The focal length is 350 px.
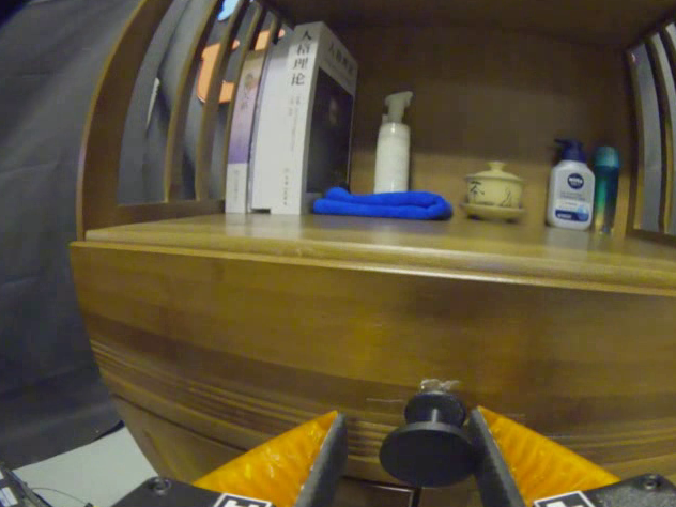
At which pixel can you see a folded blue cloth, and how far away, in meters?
[383,203], 0.351 meters

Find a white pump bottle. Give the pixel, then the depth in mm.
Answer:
(393, 147), 432 mm

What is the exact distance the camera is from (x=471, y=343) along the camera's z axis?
13.3 cm

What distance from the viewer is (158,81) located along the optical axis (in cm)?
89.2

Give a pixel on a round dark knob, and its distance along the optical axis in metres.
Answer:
(428, 441), 0.103 metres

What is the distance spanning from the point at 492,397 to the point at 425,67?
0.51 metres

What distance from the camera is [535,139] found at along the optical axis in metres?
0.41

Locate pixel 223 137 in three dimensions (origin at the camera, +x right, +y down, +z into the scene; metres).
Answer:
(-0.145, -0.161, 0.380)

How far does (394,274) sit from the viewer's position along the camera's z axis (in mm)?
140

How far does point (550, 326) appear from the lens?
0.12 metres

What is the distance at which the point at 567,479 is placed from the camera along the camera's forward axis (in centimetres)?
6.2

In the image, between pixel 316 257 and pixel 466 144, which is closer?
pixel 316 257

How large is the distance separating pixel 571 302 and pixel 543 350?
0.03m

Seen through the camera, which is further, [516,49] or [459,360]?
[516,49]

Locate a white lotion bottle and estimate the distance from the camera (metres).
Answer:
(570, 191), 0.370 metres

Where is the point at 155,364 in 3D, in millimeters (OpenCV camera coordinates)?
(-131, 81, 202)

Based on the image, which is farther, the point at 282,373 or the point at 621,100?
the point at 621,100

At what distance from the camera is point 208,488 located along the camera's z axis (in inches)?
2.97

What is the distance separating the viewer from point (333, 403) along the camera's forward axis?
0.514 ft

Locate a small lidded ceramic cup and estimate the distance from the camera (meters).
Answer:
(494, 188), 0.369 meters

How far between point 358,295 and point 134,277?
146mm

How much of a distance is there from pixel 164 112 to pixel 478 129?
3.088ft
